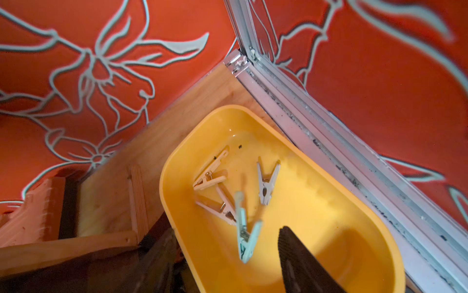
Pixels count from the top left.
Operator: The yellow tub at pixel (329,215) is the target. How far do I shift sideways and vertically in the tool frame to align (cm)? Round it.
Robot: Right 12cm and down 7cm
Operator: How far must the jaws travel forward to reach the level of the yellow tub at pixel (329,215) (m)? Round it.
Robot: 0.07m
